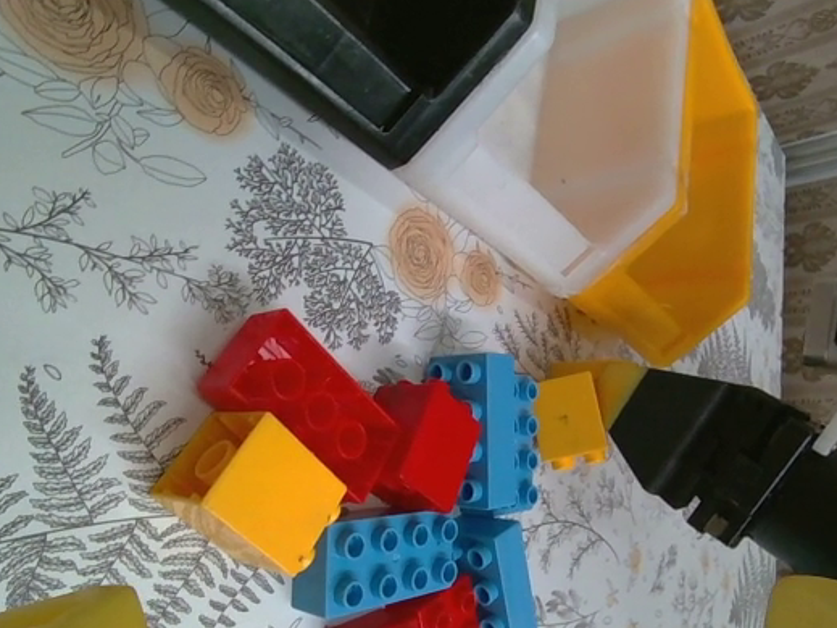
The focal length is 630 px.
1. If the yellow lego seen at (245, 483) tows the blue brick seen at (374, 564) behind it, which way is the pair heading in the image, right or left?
Left.
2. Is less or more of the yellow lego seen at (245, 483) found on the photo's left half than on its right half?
More.
